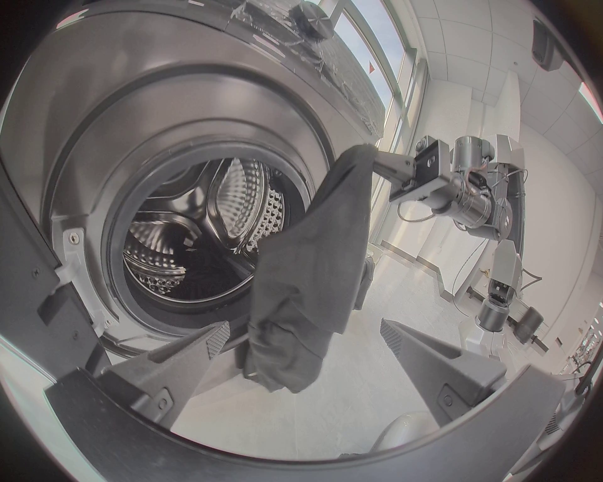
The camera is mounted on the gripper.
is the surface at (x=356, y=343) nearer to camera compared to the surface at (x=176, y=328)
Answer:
No
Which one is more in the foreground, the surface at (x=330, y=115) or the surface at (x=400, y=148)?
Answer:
The surface at (x=330, y=115)
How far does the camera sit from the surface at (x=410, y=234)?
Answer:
205.5 centimetres
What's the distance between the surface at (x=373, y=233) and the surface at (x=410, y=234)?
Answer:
53.9 centimetres
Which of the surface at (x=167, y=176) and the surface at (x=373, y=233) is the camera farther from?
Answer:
The surface at (x=373, y=233)
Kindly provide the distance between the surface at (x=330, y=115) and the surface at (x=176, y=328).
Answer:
39.5 centimetres
